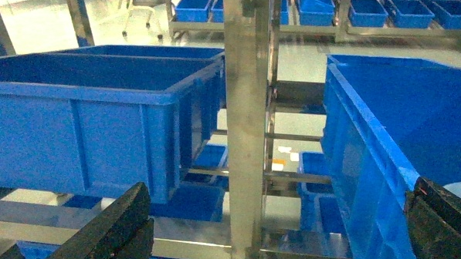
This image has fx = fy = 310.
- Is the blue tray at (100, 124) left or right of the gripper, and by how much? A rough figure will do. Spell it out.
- left by two hundred seventeen millimetres
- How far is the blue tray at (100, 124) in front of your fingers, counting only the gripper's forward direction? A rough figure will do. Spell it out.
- two hundred ninety-three millimetres
